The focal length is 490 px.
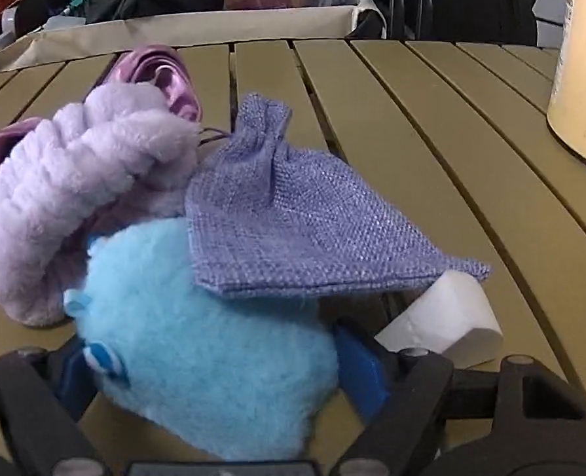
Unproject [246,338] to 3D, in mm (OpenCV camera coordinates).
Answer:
(-11, 25, 118)

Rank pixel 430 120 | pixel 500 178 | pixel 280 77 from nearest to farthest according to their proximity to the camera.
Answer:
1. pixel 500 178
2. pixel 430 120
3. pixel 280 77

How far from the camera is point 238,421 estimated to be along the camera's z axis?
114mm

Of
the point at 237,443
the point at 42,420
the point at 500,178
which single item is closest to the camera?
the point at 42,420

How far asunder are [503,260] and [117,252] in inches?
6.54

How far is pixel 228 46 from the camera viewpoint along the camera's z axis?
0.46m

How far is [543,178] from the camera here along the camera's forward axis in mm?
264

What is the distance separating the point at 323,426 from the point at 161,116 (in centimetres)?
11.7

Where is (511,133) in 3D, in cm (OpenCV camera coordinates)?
(15.2, -6.9, 30.6)

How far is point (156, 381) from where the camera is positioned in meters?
0.11

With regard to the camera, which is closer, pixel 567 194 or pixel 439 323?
pixel 439 323

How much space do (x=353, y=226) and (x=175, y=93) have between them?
3.97 inches

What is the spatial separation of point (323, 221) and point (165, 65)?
104 millimetres

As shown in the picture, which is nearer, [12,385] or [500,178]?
[12,385]

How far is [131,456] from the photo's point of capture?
0.13 m

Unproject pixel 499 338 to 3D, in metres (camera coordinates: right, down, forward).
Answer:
(0.069, 0.033, 0.150)

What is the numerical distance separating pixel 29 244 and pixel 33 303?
28mm

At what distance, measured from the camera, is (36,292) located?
6.27 inches

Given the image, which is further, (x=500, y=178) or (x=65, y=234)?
(x=500, y=178)

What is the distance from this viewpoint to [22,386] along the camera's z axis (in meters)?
0.07

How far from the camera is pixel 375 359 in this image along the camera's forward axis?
0.11m

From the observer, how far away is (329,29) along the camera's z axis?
0.51 m
